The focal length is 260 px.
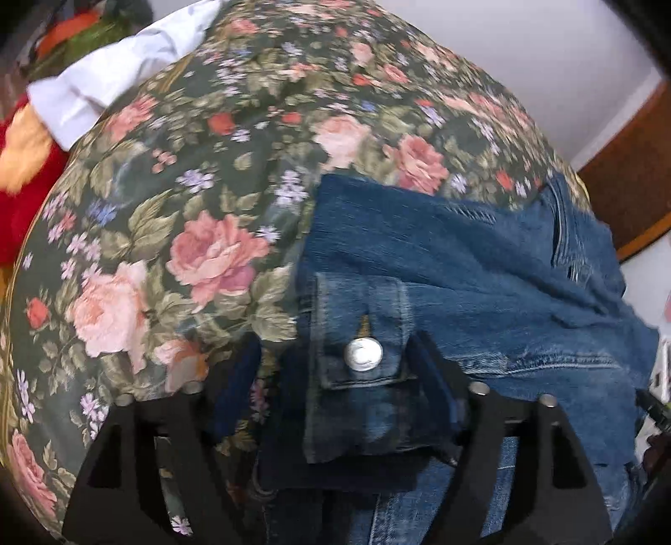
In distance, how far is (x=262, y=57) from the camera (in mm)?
221

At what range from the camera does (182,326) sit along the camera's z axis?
0.12 meters

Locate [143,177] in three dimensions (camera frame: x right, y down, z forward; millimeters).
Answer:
(-134, -64, 135)

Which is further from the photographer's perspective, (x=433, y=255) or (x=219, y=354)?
(x=433, y=255)

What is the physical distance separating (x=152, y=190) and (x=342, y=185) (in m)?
0.13

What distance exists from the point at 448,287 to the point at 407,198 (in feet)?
0.21

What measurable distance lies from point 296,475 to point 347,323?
0.283 feet

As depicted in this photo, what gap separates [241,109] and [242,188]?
0.268 ft

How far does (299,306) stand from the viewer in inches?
6.02

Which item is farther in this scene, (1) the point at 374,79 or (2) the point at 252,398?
(1) the point at 374,79

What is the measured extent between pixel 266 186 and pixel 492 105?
1.123 feet

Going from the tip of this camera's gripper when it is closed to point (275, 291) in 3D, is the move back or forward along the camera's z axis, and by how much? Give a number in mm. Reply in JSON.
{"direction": "forward", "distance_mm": 25}

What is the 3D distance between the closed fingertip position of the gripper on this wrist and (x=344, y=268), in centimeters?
3.8

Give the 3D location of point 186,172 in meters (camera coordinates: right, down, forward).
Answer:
(-0.106, -0.069, 0.152)

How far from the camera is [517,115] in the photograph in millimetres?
311

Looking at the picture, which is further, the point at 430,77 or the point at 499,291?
the point at 430,77

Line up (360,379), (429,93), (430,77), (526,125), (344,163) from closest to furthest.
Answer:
(360,379) → (344,163) → (429,93) → (526,125) → (430,77)

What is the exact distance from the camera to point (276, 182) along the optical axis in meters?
0.17

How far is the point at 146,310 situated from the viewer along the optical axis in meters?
0.11

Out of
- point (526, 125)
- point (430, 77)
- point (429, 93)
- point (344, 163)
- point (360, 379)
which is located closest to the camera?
point (360, 379)

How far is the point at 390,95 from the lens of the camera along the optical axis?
233 mm

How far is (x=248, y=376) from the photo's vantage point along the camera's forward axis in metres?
0.09

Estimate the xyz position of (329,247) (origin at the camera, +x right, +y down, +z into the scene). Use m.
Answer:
(-0.003, -0.013, 0.145)

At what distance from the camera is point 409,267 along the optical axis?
148 millimetres

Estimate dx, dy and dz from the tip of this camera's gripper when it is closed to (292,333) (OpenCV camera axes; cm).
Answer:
(-2.5, 0.3, 1.9)

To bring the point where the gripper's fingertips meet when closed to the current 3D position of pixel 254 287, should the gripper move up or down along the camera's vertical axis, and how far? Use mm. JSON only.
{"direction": "up", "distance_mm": 24}

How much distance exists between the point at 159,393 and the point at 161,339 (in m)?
0.03
